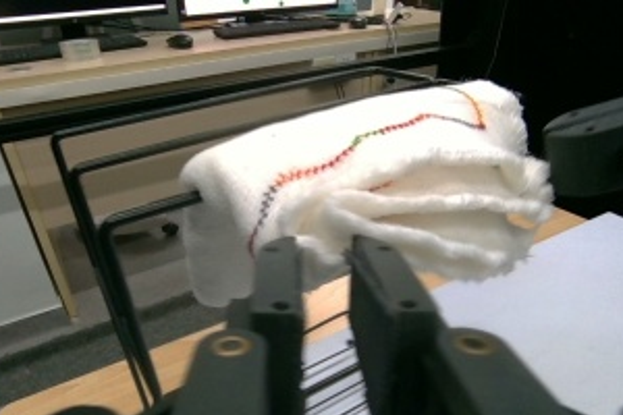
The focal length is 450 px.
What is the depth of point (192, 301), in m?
1.489
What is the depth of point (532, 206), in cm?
15.7
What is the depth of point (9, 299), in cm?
129.4
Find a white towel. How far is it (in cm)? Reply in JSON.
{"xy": [403, 169], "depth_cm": 14.1}
